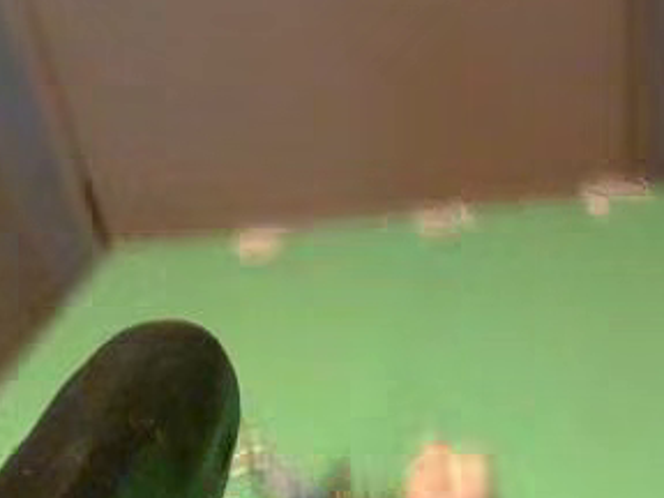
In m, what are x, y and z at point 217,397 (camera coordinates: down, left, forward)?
(0.016, 0.012, 0.098)

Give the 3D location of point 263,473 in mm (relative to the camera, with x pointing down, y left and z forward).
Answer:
(99, 30, 413)

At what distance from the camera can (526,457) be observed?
39.2 cm

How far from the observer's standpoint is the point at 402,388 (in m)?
0.461

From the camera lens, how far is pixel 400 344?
0.505 metres

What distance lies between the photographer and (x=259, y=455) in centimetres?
42.8

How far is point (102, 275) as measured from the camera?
69.1 cm

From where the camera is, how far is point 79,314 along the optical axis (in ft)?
2.079

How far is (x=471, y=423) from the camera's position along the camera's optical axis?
42.2 centimetres

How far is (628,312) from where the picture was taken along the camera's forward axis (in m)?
0.494

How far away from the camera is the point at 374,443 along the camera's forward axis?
42.0 cm
